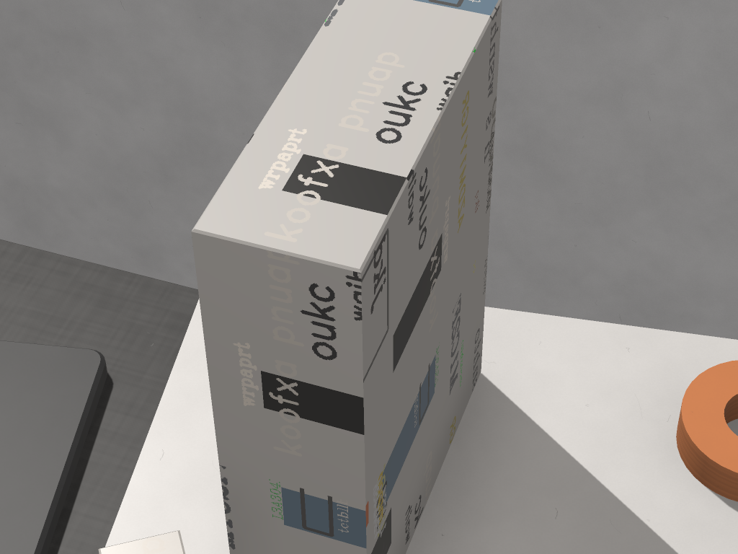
[request] Is the spot at <411, 470> nearer to the point the photo was taken from than the spot at <667, 32>?
[reply] Yes.
[request] Find the distance between the spot at <328, 493> and the camera.
[reply] Around 60 cm.
[request] What is the range offset of the spot at <275, 64> behind the spot at <407, 496>?
[reply] Around 51 cm.
[request] camera-to-spot at <667, 101> minus camera-to-spot at <290, 408>?
[reply] Around 50 cm.
[request] How distant is the spot at <411, 470> from the spot at <667, 101>?
[reply] Around 49 cm.
